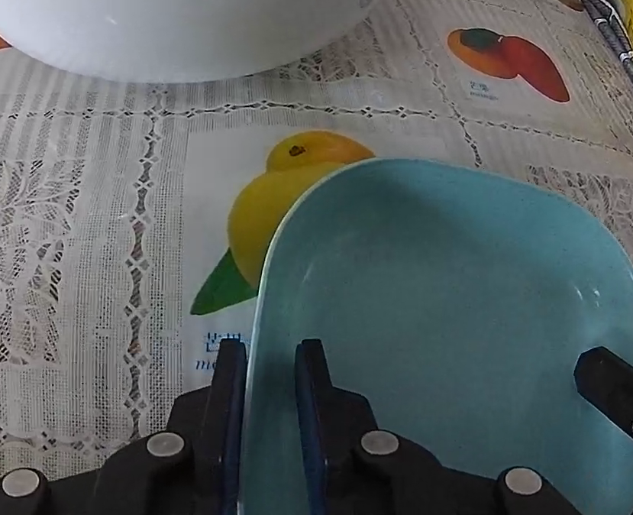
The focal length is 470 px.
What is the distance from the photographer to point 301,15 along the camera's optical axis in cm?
12.7

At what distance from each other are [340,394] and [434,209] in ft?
0.260

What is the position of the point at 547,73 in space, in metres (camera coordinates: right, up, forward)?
(0.138, 0.105, 0.238)

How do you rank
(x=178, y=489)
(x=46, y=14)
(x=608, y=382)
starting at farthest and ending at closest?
(x=608, y=382) > (x=46, y=14) > (x=178, y=489)

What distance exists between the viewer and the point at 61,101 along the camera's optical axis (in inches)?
6.05

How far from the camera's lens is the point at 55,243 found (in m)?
0.129

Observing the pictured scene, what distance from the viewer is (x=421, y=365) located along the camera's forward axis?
14.0cm

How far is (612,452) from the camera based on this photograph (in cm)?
13.0

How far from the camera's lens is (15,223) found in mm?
129

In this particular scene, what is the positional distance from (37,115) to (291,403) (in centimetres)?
13.7

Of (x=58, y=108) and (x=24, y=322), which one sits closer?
(x=24, y=322)

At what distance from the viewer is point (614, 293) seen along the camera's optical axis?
0.487ft

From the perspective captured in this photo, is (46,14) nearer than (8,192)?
Yes

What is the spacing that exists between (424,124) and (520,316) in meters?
0.085

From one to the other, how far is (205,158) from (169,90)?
39mm

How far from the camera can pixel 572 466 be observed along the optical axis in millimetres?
134

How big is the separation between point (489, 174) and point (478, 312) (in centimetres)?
4.6

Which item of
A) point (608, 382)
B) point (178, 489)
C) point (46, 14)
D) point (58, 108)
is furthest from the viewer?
point (58, 108)

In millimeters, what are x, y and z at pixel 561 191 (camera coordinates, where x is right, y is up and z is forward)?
(111, 28, 189)

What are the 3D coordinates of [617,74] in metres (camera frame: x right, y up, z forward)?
(0.221, 0.126, 0.270)

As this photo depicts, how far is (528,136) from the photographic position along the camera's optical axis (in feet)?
0.658

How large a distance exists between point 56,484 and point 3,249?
0.295 ft

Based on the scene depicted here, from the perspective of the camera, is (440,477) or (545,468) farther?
(545,468)
